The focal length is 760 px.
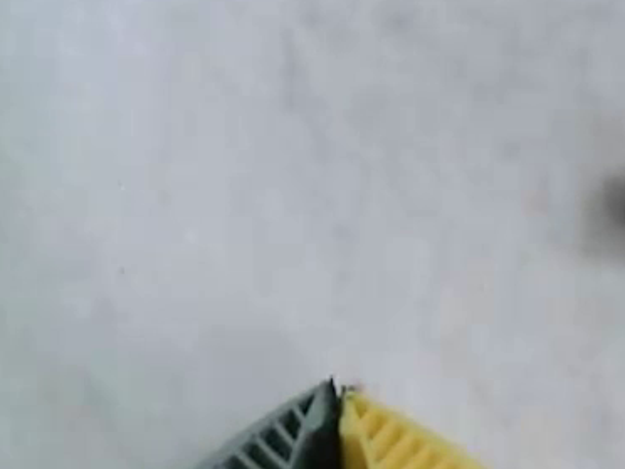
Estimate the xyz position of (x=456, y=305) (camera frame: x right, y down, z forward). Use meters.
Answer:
(0.028, 0.014, 0.147)

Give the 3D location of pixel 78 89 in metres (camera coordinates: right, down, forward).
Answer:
(-0.048, -0.030, 0.165)

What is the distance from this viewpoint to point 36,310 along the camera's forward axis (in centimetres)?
15.6

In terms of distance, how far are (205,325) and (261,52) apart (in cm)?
5.8

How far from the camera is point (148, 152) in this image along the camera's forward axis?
161 mm

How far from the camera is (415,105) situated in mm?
158

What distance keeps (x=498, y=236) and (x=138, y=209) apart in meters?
0.073

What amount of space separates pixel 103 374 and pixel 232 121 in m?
0.057

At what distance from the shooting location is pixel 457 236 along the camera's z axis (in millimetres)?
150

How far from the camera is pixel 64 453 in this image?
148 millimetres

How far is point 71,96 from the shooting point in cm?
16.5

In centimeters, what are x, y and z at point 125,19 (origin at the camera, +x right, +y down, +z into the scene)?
(-3.9, -4.5, 16.8)

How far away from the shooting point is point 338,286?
15.1cm

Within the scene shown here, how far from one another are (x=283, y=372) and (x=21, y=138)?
0.072 m

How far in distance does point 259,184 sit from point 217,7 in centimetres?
4.0

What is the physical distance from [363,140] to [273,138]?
0.061 feet

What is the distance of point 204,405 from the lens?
0.147 meters

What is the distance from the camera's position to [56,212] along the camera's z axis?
160 millimetres
